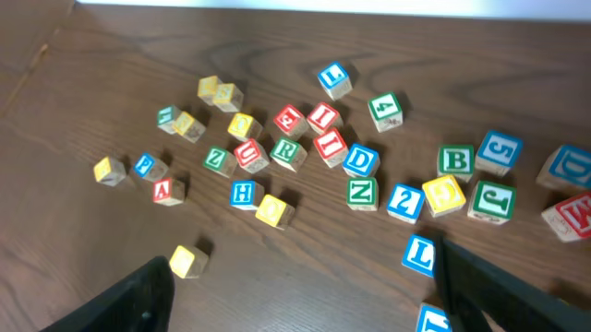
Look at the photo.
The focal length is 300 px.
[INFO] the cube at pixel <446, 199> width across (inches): 1.3
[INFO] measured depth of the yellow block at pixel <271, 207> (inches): 13.5
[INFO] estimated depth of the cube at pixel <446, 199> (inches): 11.1
